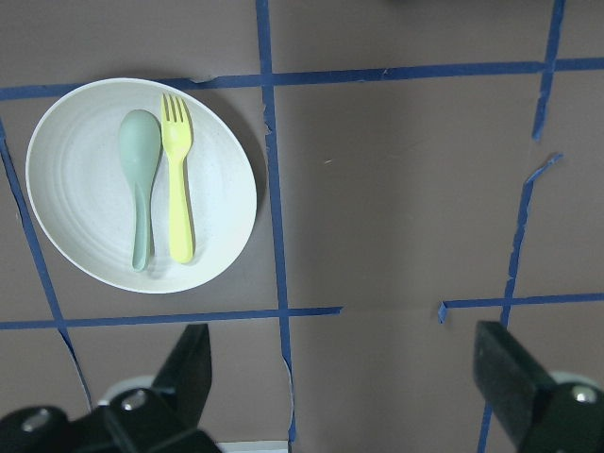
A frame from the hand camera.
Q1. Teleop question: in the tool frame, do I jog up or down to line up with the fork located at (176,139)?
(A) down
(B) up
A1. (B) up

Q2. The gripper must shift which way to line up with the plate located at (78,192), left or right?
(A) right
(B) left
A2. (B) left

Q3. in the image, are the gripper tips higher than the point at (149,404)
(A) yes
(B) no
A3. (A) yes

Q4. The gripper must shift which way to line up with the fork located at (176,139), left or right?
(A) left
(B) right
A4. (A) left

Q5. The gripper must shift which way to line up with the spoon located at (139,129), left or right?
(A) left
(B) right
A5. (A) left

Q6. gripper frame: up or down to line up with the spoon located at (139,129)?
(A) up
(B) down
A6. (A) up

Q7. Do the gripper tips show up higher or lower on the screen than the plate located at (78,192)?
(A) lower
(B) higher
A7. (A) lower

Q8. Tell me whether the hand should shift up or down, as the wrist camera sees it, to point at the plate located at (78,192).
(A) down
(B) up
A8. (B) up

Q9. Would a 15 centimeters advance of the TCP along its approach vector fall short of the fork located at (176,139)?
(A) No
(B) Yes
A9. (B) Yes

